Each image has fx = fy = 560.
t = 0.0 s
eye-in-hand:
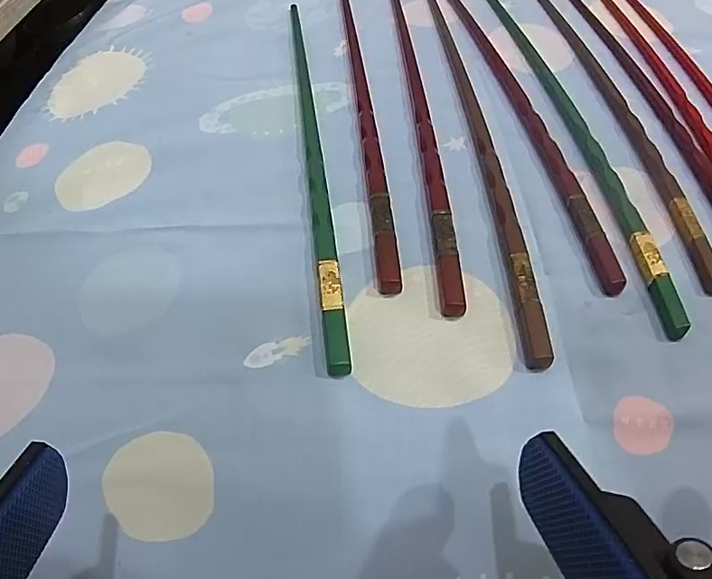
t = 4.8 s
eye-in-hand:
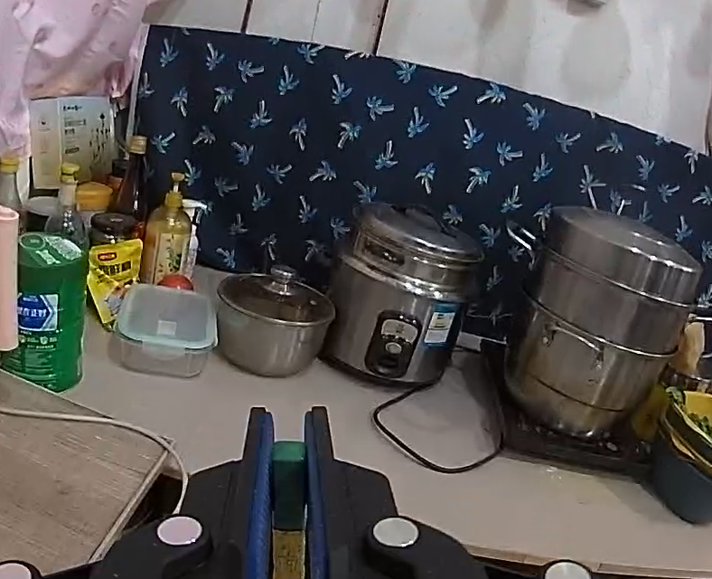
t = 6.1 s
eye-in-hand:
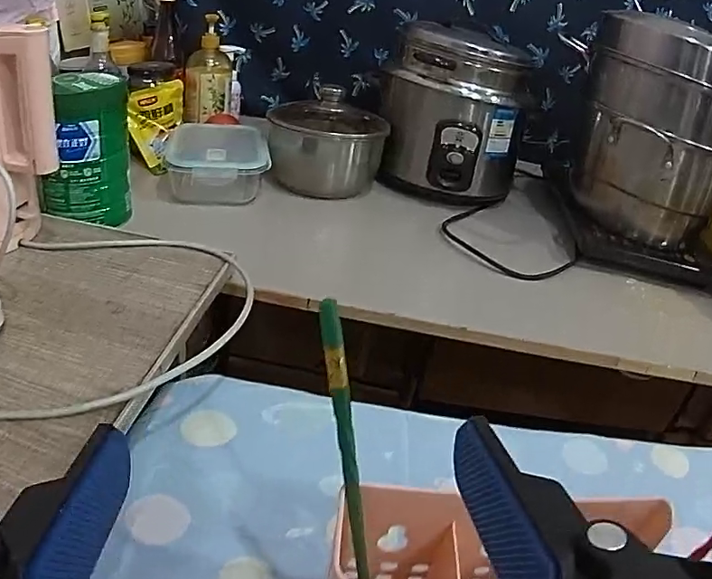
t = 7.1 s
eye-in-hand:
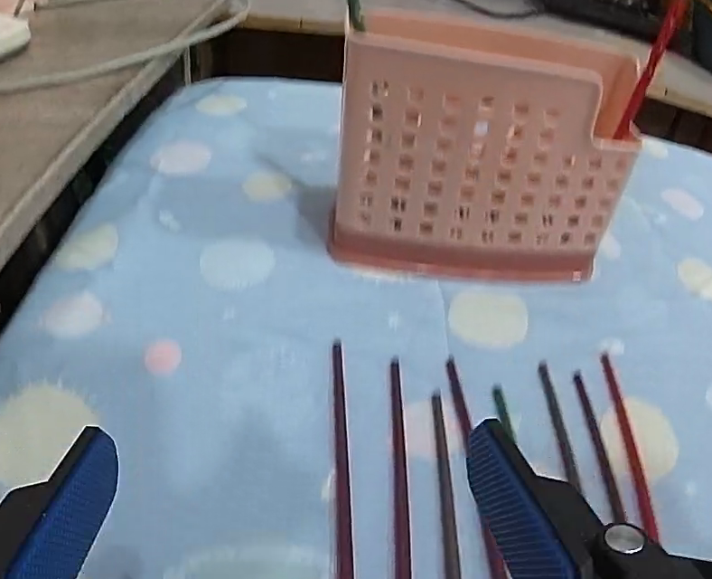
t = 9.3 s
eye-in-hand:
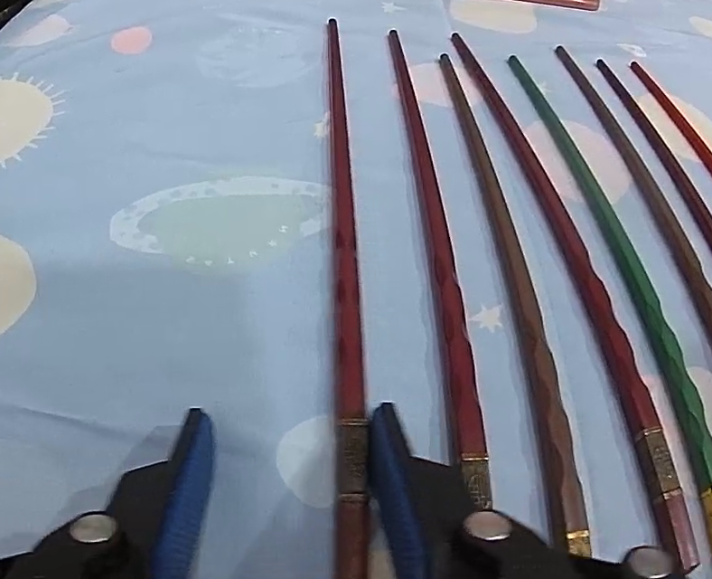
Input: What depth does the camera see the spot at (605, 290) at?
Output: around 15.8 cm
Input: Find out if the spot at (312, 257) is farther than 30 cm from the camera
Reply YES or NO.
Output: NO
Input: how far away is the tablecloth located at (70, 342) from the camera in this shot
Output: around 13.5 cm
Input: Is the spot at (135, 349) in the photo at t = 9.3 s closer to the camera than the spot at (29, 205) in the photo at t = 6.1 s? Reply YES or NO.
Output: YES
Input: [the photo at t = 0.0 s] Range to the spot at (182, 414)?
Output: around 15.9 cm
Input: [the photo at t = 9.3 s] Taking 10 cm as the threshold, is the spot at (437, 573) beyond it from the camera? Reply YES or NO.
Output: NO
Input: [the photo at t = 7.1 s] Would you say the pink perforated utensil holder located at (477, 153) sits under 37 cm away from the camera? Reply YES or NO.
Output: YES
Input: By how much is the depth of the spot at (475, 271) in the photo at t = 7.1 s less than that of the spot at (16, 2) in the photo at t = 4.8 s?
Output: 26.5 cm
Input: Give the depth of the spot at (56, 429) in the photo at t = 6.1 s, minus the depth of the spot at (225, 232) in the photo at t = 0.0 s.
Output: 14.0 cm
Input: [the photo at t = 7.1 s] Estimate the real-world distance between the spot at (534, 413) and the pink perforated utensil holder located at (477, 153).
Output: around 14.4 cm
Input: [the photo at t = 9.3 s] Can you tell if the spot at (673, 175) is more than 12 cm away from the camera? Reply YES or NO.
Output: YES
